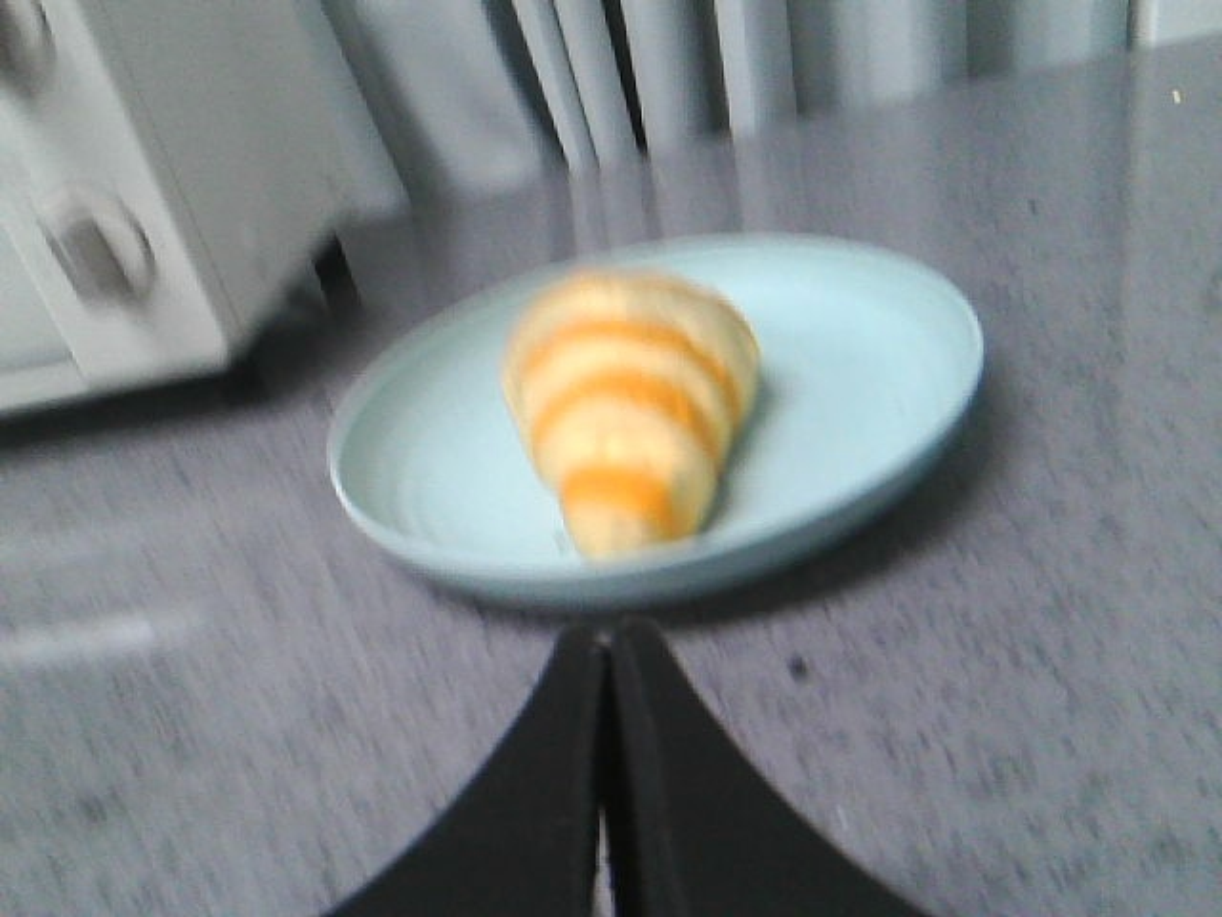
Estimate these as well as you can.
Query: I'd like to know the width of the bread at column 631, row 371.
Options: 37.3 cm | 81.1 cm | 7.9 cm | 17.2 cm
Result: 7.9 cm
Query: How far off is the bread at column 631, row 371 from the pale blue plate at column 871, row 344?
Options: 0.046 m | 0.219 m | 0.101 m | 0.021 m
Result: 0.101 m
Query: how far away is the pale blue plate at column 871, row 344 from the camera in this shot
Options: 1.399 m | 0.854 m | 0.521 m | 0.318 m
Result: 0.318 m
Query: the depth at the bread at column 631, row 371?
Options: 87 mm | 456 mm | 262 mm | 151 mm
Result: 262 mm
